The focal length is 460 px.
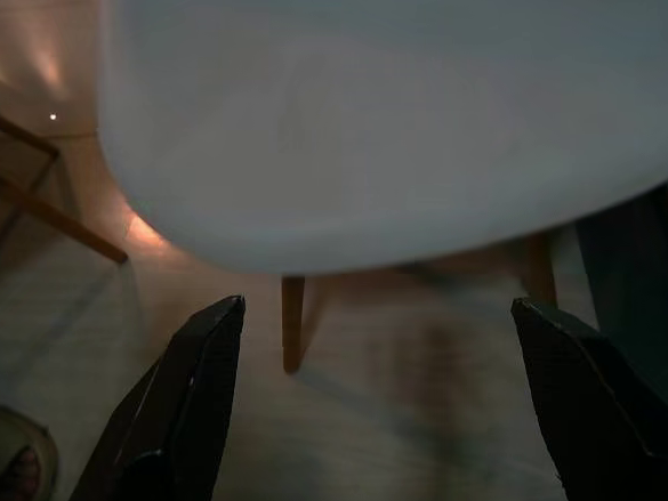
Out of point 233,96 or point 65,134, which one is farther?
point 65,134

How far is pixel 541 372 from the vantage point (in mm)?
95

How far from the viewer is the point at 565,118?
0.823 ft

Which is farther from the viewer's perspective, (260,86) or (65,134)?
(65,134)

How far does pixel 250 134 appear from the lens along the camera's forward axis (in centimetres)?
29.8

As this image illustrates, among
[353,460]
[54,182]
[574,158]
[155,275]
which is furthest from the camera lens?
[54,182]

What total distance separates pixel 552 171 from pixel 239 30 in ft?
0.829

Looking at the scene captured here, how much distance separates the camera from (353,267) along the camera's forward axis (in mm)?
280

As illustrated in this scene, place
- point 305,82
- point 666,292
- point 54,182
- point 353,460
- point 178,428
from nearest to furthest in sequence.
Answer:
point 178,428 < point 305,82 < point 666,292 < point 353,460 < point 54,182

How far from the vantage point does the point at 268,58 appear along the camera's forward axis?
0.333 m

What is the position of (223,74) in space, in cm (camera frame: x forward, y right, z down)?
(32.9, -7.9, -12.6)

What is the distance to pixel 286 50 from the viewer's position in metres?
0.335

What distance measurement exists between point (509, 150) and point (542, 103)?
0.125 ft

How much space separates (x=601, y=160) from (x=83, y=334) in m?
0.792

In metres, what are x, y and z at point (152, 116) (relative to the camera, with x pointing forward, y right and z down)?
(0.313, -0.123, -0.091)

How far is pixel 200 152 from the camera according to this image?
296mm

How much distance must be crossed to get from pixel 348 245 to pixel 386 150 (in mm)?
61

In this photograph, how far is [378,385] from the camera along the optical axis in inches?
23.83

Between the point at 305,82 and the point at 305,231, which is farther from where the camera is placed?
the point at 305,82

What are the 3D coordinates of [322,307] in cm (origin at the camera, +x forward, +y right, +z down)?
(67.2, -1.7, 8.3)

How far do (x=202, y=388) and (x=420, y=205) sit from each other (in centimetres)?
19.7

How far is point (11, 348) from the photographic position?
79.2 centimetres

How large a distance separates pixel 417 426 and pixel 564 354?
53.1cm
